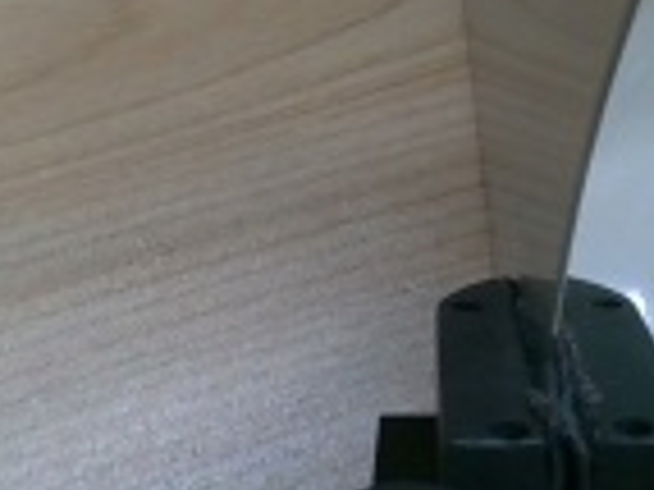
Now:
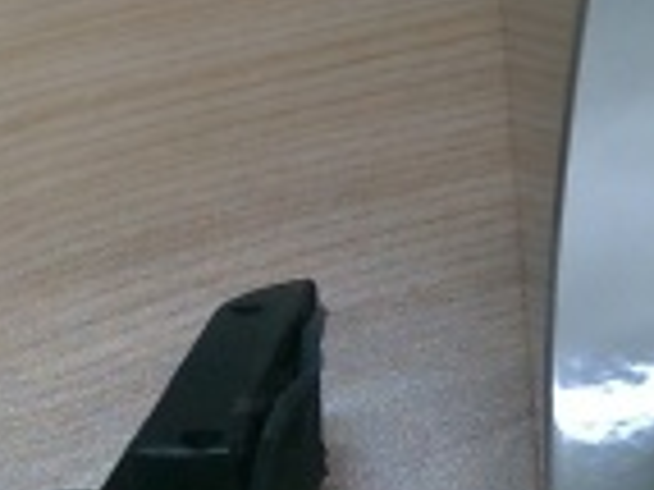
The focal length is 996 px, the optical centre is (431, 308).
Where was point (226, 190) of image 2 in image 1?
[191, 404]
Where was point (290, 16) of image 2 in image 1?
[246, 169]
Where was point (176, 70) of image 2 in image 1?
[117, 246]
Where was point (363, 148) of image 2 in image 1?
[346, 342]
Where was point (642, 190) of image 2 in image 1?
hidden
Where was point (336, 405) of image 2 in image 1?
out of view
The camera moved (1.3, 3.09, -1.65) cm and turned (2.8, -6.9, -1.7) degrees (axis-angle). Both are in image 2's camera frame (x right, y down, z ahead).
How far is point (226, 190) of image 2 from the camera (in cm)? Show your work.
Match in image 1: (191, 404)
Lens distortion: small
With the camera's turn undone = (191, 404) rotated by (-2.8, 6.9, 1.7) degrees = (311, 446)
Shift in y = 446 - 190 = 256 px
Pixels from centre = 446 - 308 = 138 px
Depth = (focal length × move down - pixels from centre × move ahead) / shift = (996 × 3.09 - 138 × (-1.65)) / 256 = (3077.64 - (-227.7)) / 256 = 3305.34 / 256 = 12.9 cm
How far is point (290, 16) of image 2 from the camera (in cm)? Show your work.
Match in image 1: (246, 169)
Lens distortion: small
With the camera's turn undone = (246, 169) rotated by (-2.8, 6.9, 1.7) degrees = (372, 216)
Shift in y = 216 - 16 = 200 px
Pixels from centre = 216 - 308 = -92 px
Depth = (focal length × move down - pixels from centre × move ahead) / shift = (996 × 3.09 - (-92) × (-1.65)) / 200 = (3077.64 - 151.8) / 200 = 2925.84 / 200 = 14.6 cm
